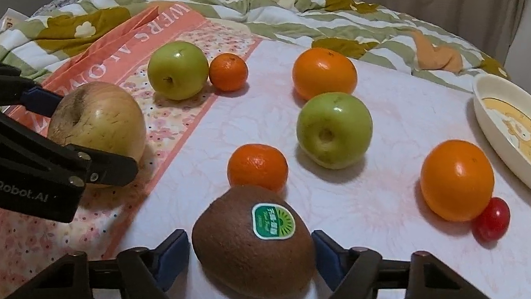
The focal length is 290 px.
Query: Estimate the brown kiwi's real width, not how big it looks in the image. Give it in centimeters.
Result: roughly 6.2 centimetres
